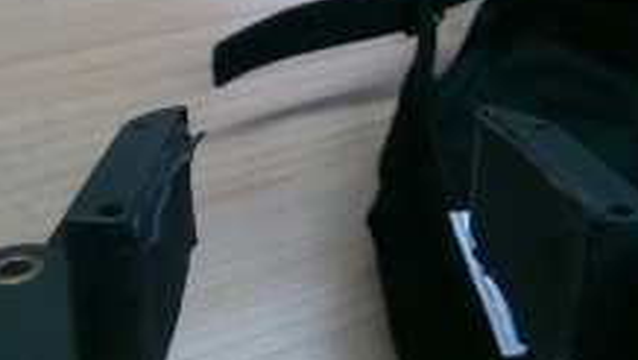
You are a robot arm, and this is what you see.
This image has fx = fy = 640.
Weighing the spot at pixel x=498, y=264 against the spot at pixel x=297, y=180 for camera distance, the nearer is the spot at pixel x=498, y=264.
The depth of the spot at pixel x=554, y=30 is 23.7cm.
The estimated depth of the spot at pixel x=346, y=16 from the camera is 19.4cm.
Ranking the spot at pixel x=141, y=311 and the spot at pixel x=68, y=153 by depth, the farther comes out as the spot at pixel x=68, y=153.
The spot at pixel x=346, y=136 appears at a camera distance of 21.6cm.
